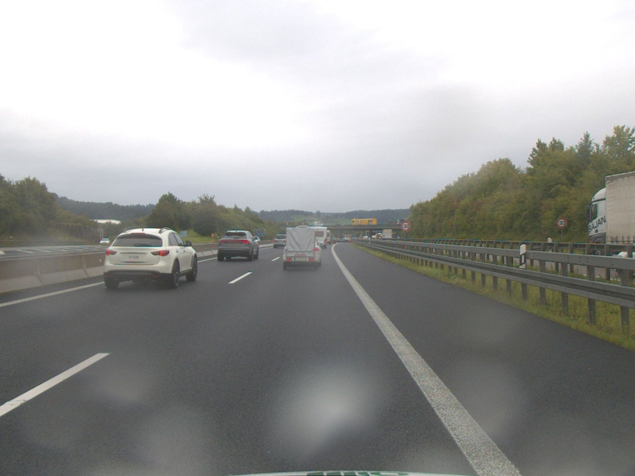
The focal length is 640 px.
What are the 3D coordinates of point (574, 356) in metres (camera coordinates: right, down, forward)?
(3.33, 1.46, 8.28)

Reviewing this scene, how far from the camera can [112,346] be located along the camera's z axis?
8716 mm

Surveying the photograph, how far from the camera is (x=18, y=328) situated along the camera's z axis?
10.4 metres

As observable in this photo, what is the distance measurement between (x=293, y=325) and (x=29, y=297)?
26.3 ft

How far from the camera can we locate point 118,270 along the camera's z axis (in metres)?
16.7

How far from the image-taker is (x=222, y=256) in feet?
121

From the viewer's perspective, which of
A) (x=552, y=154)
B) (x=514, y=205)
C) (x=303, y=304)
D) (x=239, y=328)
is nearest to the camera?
(x=239, y=328)

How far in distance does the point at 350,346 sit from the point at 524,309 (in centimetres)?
615

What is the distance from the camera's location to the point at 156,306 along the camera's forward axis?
13757 millimetres

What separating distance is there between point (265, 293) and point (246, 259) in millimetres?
19715

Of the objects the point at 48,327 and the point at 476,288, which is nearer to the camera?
the point at 48,327

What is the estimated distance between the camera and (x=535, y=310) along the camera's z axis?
13140 mm

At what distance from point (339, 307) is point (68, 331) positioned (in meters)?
5.58

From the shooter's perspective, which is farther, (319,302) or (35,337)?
(319,302)

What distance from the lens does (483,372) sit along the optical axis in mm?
7270

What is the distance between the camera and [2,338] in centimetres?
939

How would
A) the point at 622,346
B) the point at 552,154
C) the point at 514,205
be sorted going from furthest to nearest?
the point at 552,154, the point at 514,205, the point at 622,346

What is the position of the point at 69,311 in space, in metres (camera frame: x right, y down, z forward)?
(-4.85, 1.37, 12.59)

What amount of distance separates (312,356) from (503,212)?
244 feet

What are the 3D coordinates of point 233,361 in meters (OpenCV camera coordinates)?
(-1.02, 1.44, 7.85)

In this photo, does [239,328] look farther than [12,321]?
No

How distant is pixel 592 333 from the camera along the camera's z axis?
10.2 meters

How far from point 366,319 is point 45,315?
6.01 meters
